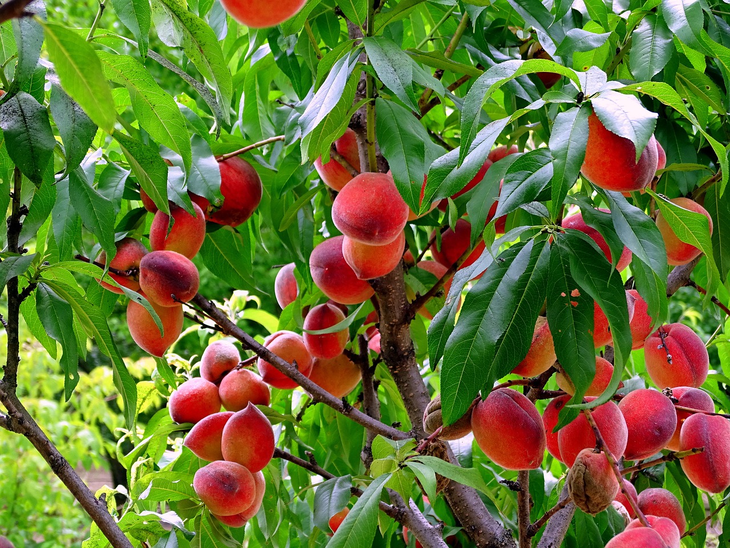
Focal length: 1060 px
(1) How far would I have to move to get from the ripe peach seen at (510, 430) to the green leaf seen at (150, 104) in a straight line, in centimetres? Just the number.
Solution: 39.9
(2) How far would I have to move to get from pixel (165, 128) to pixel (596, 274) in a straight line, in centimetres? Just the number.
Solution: 36.2
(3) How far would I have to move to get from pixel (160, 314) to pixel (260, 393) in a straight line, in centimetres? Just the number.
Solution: 16.2
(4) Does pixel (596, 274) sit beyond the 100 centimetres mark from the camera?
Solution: nope
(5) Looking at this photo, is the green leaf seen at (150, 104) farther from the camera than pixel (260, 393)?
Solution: nope
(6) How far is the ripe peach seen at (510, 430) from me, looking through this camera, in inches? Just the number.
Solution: 34.8
